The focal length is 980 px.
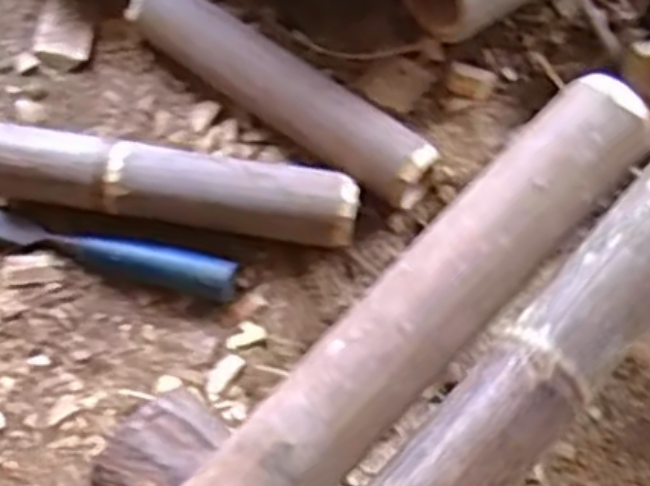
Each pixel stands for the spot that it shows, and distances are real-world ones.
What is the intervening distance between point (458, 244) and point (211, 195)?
0.592 ft

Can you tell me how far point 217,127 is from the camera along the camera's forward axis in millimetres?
692

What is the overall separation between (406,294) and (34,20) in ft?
1.238

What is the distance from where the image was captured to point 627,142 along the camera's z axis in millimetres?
525

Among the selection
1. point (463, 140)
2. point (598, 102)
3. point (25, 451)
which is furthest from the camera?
point (463, 140)

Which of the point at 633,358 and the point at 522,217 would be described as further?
the point at 633,358

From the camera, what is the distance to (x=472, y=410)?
48.3 cm

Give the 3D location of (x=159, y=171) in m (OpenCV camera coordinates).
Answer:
(-0.104, -0.045, 0.620)

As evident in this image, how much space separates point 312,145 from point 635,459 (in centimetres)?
28.7

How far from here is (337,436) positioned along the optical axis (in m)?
0.485

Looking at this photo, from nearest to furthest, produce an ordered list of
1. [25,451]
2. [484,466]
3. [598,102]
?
[484,466] < [598,102] < [25,451]

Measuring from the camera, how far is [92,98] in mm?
692

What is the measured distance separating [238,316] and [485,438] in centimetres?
21.2

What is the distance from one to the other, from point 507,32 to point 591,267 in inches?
9.67

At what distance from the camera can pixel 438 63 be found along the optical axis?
68.3cm

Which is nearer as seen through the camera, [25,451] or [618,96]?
[618,96]

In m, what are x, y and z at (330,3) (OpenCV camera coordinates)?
(0.004, -0.178, 0.722)

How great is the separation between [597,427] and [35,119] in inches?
16.80

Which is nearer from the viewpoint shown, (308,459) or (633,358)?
(308,459)

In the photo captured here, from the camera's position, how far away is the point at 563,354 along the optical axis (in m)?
0.483

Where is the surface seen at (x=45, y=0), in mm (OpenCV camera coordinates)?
(-204, -177, 718)

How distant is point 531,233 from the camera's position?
0.515m

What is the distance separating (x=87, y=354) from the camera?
24.88 inches
